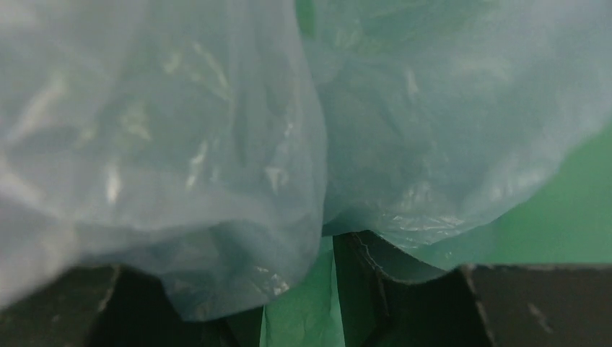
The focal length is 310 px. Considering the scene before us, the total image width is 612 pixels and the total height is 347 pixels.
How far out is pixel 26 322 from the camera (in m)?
0.030

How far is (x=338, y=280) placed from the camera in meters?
0.115

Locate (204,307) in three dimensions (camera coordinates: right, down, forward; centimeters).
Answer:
(-1.7, 2.2, 5.2)

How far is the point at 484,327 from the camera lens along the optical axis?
3.0cm

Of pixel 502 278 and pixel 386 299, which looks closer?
pixel 502 278

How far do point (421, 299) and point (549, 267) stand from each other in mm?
16

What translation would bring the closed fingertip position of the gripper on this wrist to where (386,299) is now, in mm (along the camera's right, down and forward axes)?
(16, 5, -96)

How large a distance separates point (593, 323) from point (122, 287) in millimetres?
48

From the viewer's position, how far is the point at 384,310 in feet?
0.182

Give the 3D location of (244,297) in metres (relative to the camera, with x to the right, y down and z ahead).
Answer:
(-0.016, 0.032, 0.081)

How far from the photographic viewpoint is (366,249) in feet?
0.287

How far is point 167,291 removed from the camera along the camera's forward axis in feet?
0.143

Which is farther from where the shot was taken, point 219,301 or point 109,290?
point 219,301

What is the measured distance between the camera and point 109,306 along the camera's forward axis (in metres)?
0.032

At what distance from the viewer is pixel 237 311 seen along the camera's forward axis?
2.90 inches

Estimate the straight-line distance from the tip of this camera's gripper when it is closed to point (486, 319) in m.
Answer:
0.121

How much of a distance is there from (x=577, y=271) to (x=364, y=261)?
0.049m

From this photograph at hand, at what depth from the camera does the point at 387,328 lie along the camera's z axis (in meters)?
0.058

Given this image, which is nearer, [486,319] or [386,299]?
[486,319]

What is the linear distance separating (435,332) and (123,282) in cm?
3.9

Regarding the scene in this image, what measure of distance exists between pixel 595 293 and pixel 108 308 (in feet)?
0.162

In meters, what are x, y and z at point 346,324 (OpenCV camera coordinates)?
(0.014, 0.049, 0.102)

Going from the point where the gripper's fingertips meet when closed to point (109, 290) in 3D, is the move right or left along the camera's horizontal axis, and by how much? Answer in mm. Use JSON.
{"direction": "left", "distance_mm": 19}
